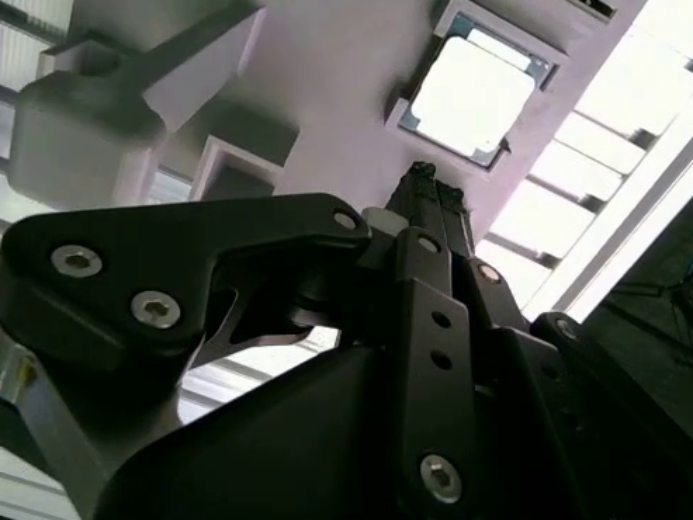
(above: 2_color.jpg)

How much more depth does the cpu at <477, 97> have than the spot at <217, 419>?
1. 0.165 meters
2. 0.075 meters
1
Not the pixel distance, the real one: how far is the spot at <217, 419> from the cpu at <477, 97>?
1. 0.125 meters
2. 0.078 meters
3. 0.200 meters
3
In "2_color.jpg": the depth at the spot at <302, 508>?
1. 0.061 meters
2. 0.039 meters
1
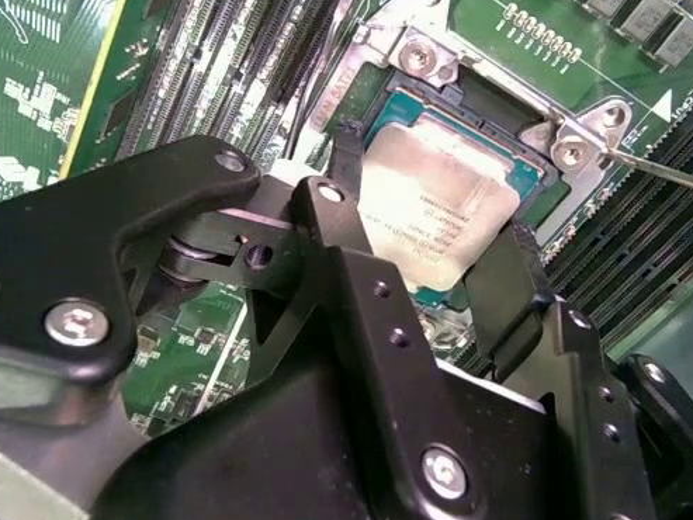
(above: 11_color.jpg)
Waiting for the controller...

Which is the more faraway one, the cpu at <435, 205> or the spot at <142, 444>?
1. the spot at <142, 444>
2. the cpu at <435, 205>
2
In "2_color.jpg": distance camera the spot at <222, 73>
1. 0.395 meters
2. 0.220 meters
2
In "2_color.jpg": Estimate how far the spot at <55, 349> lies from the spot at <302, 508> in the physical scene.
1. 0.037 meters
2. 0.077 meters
1
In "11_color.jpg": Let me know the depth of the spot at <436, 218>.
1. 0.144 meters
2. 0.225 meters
1
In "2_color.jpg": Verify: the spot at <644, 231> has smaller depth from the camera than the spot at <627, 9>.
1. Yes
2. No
2
